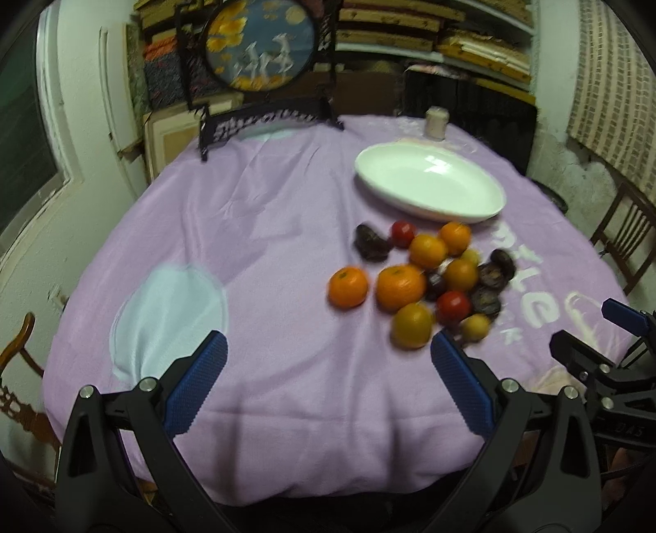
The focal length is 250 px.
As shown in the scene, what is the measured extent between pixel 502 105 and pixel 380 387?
164.4cm

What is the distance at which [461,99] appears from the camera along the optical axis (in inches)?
40.99

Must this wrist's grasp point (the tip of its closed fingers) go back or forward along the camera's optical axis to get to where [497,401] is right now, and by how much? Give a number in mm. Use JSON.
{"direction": "back", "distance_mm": 73}

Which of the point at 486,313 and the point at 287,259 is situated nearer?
the point at 486,313

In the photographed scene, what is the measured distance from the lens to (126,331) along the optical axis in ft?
0.596

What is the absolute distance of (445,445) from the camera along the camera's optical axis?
127 millimetres

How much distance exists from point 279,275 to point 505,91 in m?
1.689

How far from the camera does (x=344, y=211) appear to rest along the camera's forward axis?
0.334 m

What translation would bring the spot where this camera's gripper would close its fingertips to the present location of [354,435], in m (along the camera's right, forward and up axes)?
(0.018, 0.008, -0.082)

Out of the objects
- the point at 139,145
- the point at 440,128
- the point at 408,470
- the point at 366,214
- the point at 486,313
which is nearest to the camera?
the point at 408,470

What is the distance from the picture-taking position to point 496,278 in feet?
0.750

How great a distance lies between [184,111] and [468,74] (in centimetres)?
169.7

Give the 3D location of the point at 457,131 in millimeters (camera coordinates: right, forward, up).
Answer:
(431, 681, 429)

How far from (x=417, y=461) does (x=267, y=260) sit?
0.763 feet

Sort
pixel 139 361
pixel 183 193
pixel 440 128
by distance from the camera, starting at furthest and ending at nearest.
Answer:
pixel 440 128, pixel 183 193, pixel 139 361

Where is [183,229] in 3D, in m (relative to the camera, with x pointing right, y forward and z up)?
(-0.201, 0.310, 0.042)

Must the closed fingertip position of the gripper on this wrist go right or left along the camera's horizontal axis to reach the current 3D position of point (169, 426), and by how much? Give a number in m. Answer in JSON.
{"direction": "left", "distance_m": 0.047}

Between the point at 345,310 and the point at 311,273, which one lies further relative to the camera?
the point at 311,273

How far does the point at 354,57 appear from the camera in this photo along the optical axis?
1.046 metres

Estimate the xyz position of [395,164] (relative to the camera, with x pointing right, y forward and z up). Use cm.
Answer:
(12.6, 43.7, 17.9)

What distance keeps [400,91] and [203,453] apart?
1.509 meters

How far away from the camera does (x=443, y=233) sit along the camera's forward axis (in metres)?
0.273

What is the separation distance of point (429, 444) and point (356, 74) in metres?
1.437

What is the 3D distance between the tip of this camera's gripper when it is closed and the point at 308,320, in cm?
8.8

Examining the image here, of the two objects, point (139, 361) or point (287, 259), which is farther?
point (287, 259)

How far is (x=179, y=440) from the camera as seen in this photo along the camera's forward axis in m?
0.126

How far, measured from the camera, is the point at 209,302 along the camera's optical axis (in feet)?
0.721
